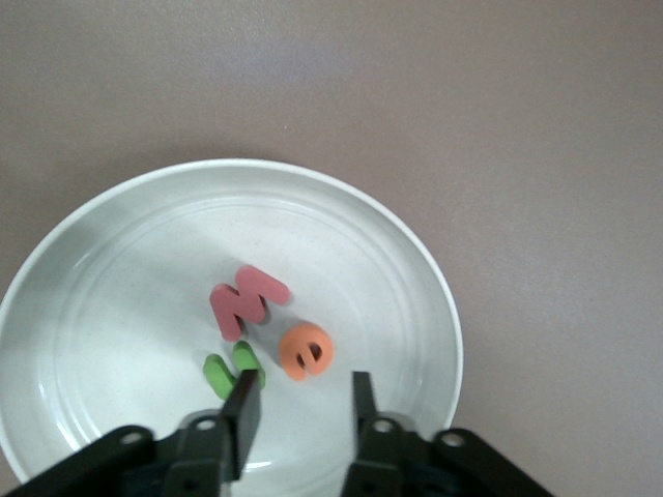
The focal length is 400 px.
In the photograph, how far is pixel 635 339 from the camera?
0.233 m

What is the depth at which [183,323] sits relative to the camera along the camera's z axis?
0.184 metres

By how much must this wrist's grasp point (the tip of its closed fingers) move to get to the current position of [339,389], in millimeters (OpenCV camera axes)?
(13, 11, 39)

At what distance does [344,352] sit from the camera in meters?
0.199

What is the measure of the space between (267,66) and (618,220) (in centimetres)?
19.7

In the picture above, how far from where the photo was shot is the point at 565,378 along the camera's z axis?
0.757 ft

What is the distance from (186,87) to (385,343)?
5.82 inches

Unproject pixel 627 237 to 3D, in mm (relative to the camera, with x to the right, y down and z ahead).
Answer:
(161, -7, 217)

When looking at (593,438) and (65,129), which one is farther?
(593,438)

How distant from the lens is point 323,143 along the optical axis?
0.596ft

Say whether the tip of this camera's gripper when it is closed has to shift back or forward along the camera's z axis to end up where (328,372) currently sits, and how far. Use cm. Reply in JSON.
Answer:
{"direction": "forward", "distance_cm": 3.6}

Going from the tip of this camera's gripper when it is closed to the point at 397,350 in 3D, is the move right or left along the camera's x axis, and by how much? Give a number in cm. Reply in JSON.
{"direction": "right", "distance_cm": 4.2}

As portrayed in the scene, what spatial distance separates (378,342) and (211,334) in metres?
0.080

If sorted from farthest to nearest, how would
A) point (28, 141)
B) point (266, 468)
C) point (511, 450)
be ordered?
point (511, 450), point (266, 468), point (28, 141)

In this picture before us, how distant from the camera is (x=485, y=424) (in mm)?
229

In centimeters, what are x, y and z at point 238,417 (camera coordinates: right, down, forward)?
(-3.0, 5.3, 12.7)

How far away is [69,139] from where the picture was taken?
16.5 centimetres

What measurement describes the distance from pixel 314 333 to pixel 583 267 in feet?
0.495

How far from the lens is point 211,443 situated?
0.358ft

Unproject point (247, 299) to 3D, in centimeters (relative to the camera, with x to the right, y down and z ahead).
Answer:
(-4.0, 2.3, 18.2)

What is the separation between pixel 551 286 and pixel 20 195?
25.9 cm

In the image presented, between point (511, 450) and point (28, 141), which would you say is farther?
point (511, 450)

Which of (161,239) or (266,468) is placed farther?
(266,468)

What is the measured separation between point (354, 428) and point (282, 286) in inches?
2.88

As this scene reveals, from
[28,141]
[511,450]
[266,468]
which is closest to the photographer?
[28,141]

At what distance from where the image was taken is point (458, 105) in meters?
0.187

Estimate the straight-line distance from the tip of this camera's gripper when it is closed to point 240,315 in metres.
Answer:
0.048
